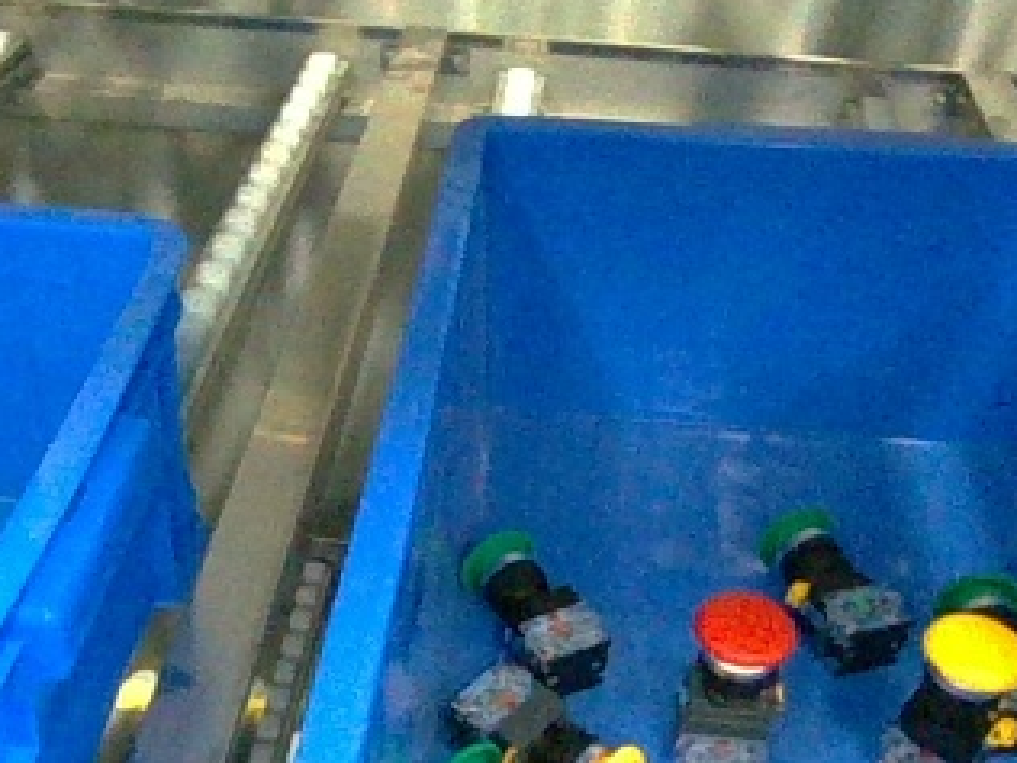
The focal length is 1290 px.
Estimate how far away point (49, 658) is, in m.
0.417
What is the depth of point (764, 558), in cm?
64.7
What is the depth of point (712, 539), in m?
0.667
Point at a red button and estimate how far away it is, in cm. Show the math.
Pixel: (748, 632)
Edges: (696, 632), (796, 632)
Size in pixels = 796 - 696 = 100 px
True size ≈ 4.2 cm
Distance = focal length * true size / size in pixels = 1290 * 4.2 / 100 = 54.2 cm
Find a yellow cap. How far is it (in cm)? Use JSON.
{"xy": [976, 655], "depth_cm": 52.1}
